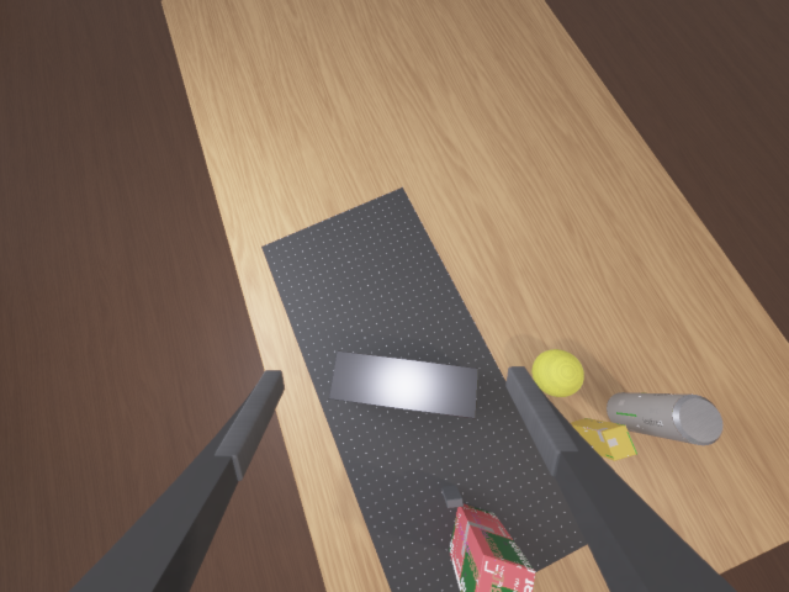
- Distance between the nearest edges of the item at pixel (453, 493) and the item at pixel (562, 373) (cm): 18
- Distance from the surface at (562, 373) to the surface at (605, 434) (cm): 8
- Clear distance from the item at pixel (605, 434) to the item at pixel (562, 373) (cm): 4
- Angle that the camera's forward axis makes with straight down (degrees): 15
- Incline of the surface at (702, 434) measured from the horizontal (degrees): 1
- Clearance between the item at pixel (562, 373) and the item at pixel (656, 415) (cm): 6
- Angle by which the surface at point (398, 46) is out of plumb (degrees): 90
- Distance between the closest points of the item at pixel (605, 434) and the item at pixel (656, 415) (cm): 3
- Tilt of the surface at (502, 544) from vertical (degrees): 0
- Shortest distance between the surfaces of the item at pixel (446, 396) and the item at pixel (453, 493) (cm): 10
